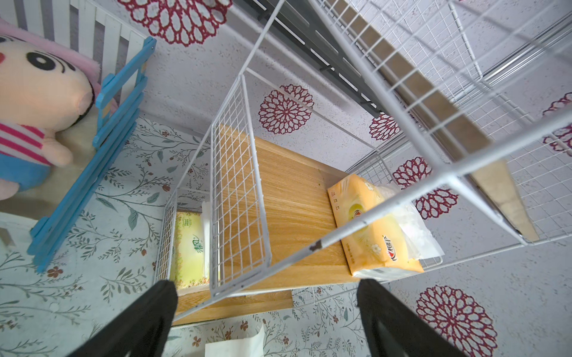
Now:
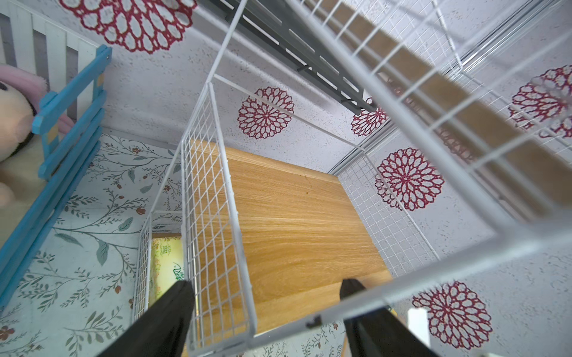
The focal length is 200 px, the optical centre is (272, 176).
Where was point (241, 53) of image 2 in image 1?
[268, 51]
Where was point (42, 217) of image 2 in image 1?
[89, 181]
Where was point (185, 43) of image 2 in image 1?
[218, 38]
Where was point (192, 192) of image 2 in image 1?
[220, 167]
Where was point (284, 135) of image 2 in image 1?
[301, 133]
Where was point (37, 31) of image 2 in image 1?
[99, 22]
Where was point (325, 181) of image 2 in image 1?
[337, 177]
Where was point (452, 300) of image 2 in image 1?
[457, 312]
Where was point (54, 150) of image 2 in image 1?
[105, 124]
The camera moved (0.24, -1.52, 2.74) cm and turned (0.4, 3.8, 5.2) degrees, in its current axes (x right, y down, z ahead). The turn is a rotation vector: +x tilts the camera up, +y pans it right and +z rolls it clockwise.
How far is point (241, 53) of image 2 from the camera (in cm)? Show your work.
In image 1: (268, 51)
Lens distortion: small, but non-square pixels can throw off triangulation
Estimated depth ≈ 43.7 cm
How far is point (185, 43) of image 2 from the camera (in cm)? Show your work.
In image 1: (218, 38)
Lens distortion: small, but non-square pixels can throw off triangulation
Estimated depth ≈ 39.4 cm
